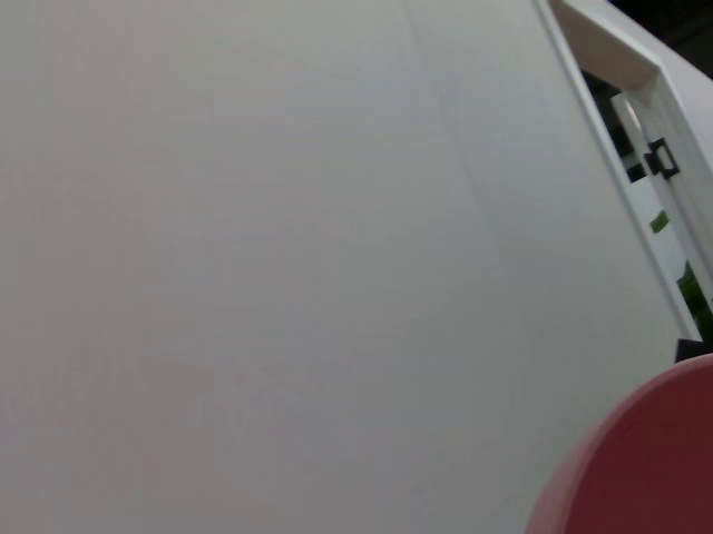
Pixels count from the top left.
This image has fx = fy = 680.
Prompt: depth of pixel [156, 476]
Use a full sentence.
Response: Looking through the camera, pixel [156, 476] is about 0.436 m away.

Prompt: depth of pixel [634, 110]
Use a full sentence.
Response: Looking through the camera, pixel [634, 110] is about 1.874 m away.

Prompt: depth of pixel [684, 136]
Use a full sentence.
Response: Looking through the camera, pixel [684, 136] is about 1.783 m away.

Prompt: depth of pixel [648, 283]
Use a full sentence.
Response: Looking through the camera, pixel [648, 283] is about 1.169 m away.

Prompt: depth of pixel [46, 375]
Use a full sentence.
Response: Looking through the camera, pixel [46, 375] is about 0.413 m away.

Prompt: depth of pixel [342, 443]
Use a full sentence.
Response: Looking through the camera, pixel [342, 443] is about 0.554 m away.

